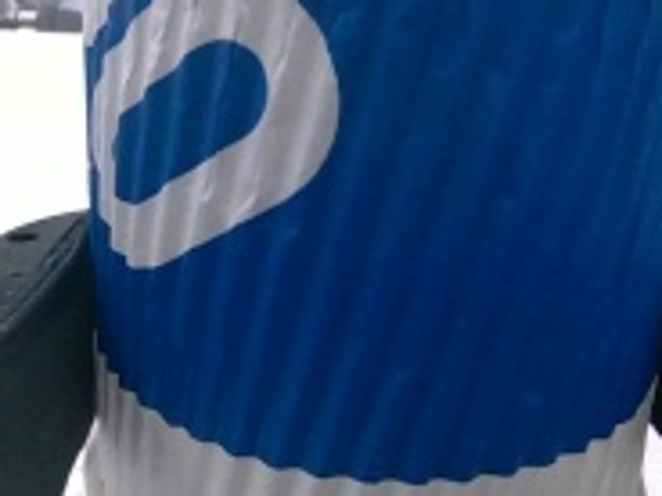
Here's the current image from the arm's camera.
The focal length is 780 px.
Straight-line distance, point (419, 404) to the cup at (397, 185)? 19 mm
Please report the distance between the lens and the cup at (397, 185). 61 mm
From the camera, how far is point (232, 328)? 68 mm
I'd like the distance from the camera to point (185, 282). 69 mm
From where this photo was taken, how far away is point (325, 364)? 66 mm
